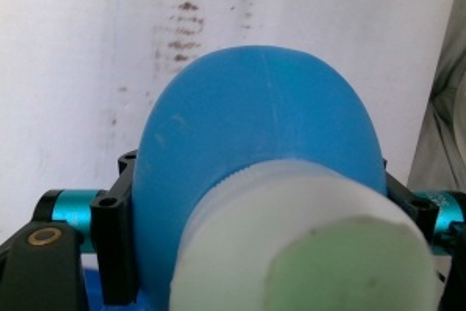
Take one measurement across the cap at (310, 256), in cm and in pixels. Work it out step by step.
Actual size ≈ 4.2 cm
Edges: (178, 256), (432, 256)
Apparent size = 432 - 178 = 254 px
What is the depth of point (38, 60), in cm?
30.9
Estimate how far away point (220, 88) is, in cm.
8.3
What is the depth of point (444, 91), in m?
0.468
